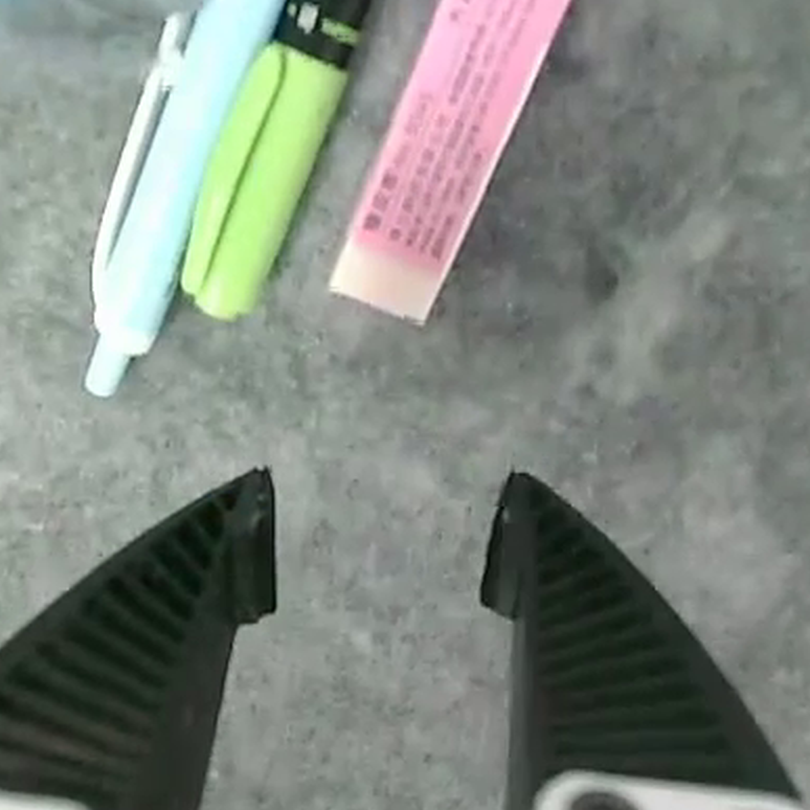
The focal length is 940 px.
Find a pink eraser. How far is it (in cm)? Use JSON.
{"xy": [467, 86], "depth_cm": 13.2}
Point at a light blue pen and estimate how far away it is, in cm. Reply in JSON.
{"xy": [181, 168], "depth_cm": 14.4}
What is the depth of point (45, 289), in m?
0.154
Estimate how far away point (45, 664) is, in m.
0.092
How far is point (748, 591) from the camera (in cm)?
17.3
